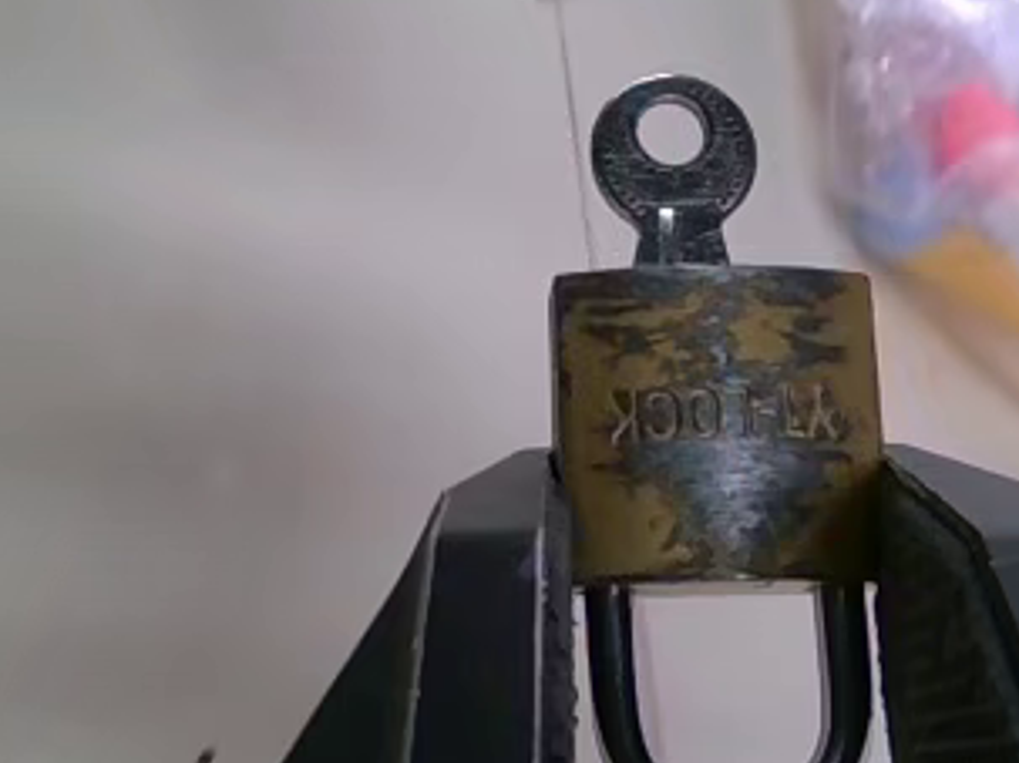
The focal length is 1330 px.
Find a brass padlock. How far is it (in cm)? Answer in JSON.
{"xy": [718, 384], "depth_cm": 9.6}
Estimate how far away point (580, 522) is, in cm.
9.4
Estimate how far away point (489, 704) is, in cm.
6.7
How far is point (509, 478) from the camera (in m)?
0.096
